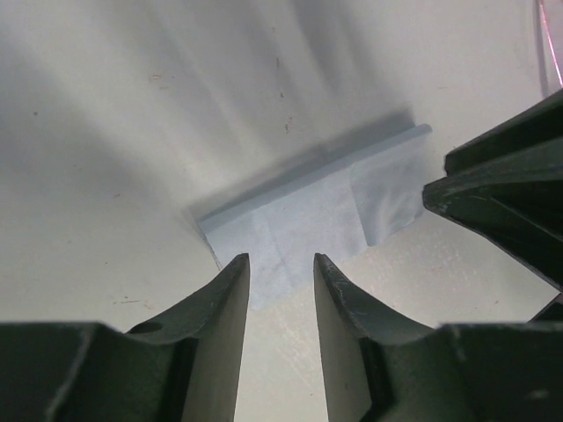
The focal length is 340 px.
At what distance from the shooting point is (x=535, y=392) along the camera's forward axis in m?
0.030

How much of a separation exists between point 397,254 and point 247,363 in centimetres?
11.9

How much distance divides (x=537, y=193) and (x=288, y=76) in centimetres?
11.6

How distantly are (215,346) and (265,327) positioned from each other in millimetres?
138

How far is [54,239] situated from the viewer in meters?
0.151

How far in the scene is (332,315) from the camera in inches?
3.64

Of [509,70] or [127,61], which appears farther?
[509,70]

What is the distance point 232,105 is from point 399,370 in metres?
0.141

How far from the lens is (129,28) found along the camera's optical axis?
13.8 centimetres

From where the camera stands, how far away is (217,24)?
0.490 feet

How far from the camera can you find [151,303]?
17.6 centimetres

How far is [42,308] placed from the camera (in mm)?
157

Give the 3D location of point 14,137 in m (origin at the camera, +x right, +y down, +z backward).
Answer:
(-0.107, -0.030, -0.134)

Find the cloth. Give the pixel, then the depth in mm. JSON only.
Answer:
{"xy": [317, 215], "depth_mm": 196}

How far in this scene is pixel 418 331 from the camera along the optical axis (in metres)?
0.069

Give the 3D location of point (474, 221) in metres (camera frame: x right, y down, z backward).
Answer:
(0.078, 0.003, -0.140)

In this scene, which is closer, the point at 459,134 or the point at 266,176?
the point at 266,176

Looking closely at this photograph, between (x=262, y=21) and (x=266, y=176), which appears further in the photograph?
(x=266, y=176)
